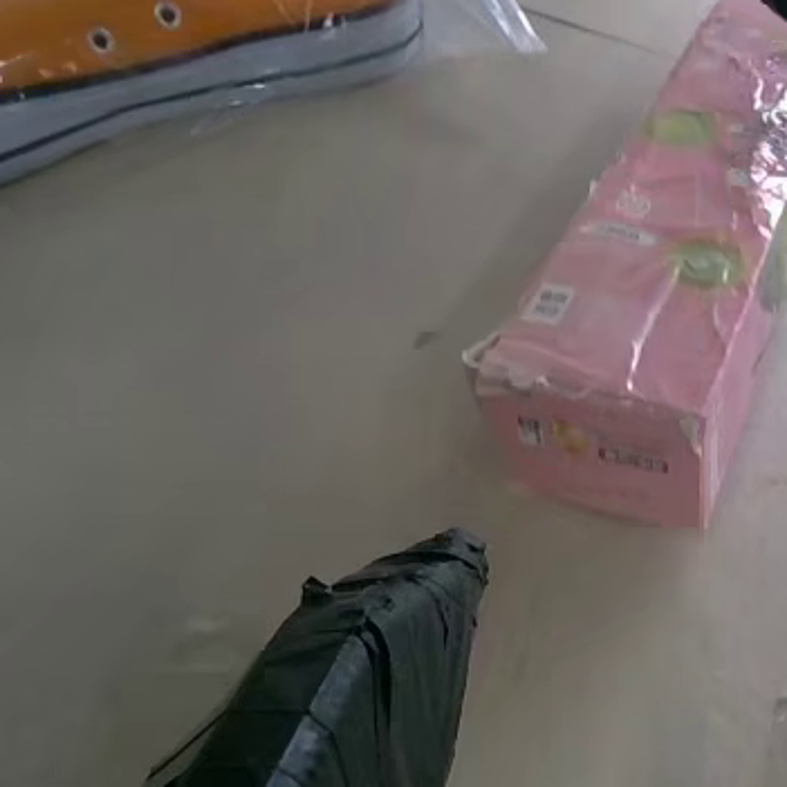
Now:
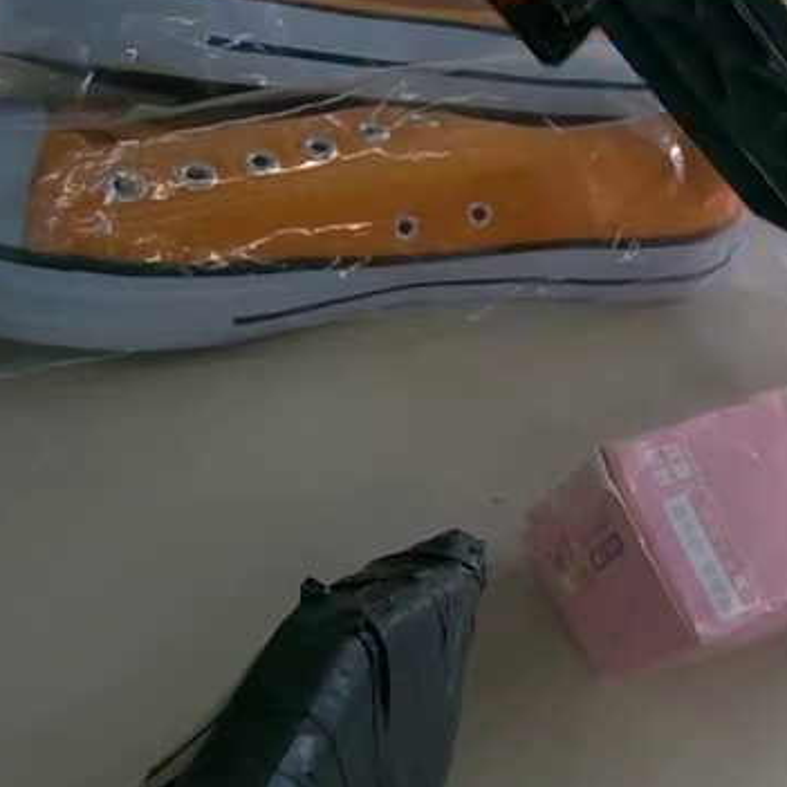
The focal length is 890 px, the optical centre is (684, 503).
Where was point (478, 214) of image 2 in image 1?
[167, 15]
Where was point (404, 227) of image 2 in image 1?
[99, 40]
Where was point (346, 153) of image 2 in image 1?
out of view
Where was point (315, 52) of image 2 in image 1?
out of view
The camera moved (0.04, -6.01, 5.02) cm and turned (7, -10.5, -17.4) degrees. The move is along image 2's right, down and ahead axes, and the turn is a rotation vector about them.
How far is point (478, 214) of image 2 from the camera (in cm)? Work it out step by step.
Match in image 1: (167, 15)
Lens distortion: too large to triangulate
Estimated depth ≈ 23.9 cm
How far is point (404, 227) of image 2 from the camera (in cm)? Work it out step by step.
Match in image 1: (99, 40)
Lens distortion: too large to triangulate
Estimated depth ≈ 22.8 cm
